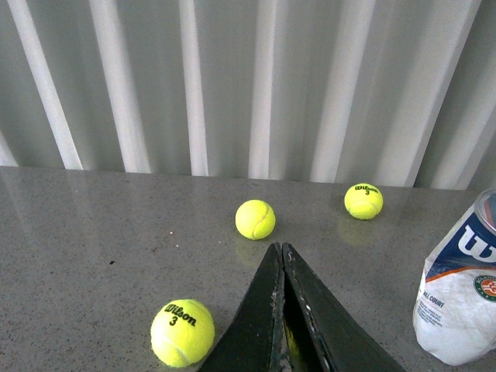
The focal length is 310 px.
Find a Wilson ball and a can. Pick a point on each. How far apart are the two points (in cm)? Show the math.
Wilson ball: at (183, 331), depth ≈ 31.1 cm
Can: at (455, 304), depth ≈ 32.4 cm
Difference in the image plane ≈ 28.5 cm
Depth difference = 32.4 − 31.1 = 1.3 cm
Straight-line distance = √(difference in the image plane² + depth difference²) = √(28.5² + 1.3²) = 28.5 cm
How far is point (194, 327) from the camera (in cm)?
31.6
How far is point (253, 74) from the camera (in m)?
0.598
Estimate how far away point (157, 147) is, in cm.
70.1
